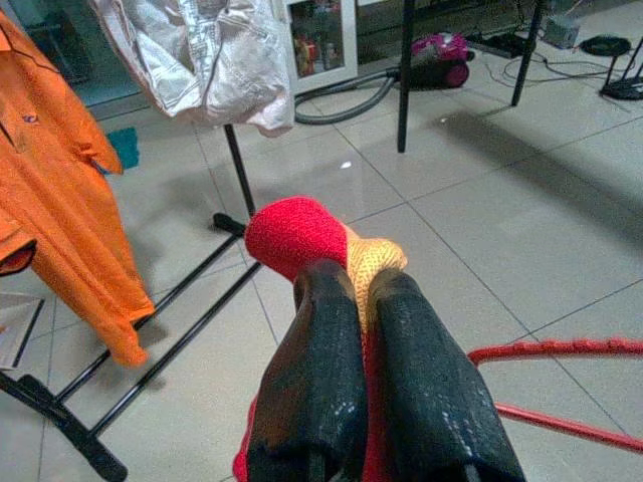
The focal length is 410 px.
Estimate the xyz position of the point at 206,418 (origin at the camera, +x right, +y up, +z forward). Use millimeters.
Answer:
(-242, -368, 845)

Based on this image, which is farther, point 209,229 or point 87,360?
point 209,229

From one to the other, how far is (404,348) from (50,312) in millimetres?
1224

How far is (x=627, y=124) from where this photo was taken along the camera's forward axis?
133.6 centimetres

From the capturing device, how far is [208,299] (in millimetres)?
1041

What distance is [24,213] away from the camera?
1.898ft

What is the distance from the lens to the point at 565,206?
3.709 ft

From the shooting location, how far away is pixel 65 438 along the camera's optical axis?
2.743ft

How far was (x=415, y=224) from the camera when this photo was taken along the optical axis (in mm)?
1145

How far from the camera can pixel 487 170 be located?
4.146ft

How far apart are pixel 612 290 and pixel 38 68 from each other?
124.7cm

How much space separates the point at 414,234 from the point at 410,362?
1088 mm

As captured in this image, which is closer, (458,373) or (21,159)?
(458,373)

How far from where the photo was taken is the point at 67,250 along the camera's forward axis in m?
0.65

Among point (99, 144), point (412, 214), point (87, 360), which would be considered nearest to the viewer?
point (99, 144)

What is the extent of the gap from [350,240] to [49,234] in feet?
2.17

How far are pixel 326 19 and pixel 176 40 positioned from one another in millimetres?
936

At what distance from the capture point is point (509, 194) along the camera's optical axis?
1185 millimetres

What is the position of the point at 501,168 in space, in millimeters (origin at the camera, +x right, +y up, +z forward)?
(561, 231, 1264)

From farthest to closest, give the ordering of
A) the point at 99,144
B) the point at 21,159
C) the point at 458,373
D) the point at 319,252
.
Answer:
1. the point at 99,144
2. the point at 21,159
3. the point at 319,252
4. the point at 458,373

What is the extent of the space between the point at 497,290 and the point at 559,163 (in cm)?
54.7

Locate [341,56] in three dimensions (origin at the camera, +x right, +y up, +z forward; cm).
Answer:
(7.2, 72.8, 158.8)

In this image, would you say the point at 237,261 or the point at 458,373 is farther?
the point at 237,261
